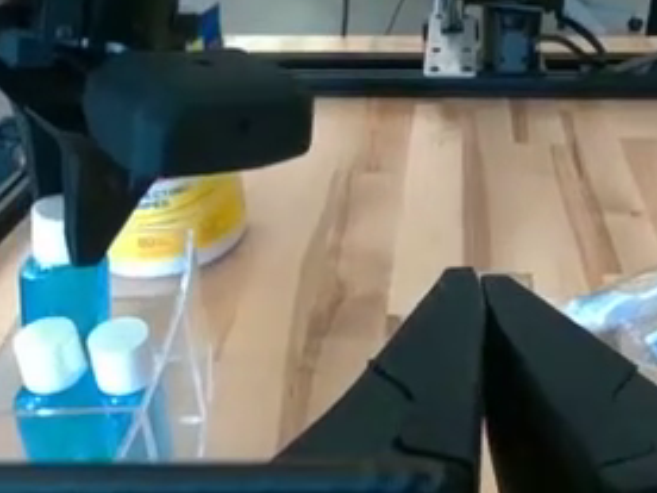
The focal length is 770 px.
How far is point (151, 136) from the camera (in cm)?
22.7
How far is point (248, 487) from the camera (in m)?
0.035
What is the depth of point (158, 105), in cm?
22.7
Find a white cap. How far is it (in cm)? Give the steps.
Pixel: (46, 344)
Edges: (38, 320), (61, 390)
Apparent size = √((61 - 38)² + (390 - 320)²) = 74 px
Real size ≈ 2.9 cm
Depth = focal length · real size / apparent size = 770 · 2.9 / 74 = 30.2 cm
